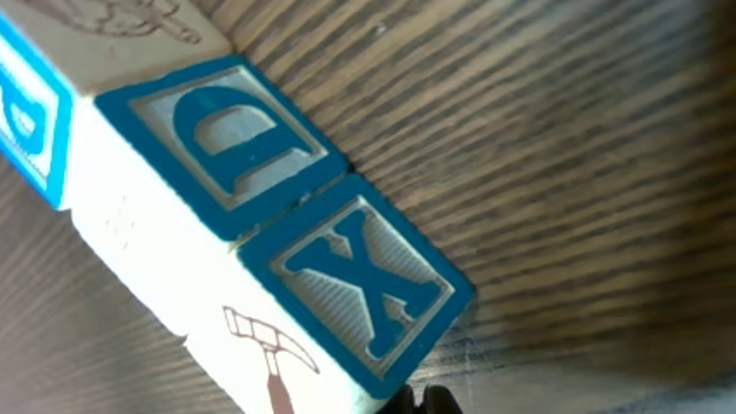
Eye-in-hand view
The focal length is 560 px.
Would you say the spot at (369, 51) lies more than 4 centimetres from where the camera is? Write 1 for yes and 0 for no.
1
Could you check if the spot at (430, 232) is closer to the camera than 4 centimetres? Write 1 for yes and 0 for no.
0
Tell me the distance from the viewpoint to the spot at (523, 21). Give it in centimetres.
7.1 centimetres.
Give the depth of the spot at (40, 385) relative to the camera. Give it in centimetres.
27.5 centimetres.
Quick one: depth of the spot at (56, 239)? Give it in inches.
7.4 inches.
